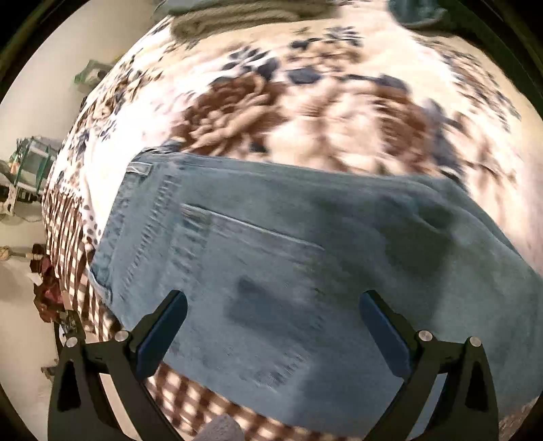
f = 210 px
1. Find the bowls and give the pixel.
This photo doesn't show any bowls.
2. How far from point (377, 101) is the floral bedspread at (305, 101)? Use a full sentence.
The estimated distance from point (377, 101) to the floral bedspread at (305, 101) is 8.2 centimetres.
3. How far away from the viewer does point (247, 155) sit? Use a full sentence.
Measured from the camera, point (247, 155) is 19.1 centimetres away.
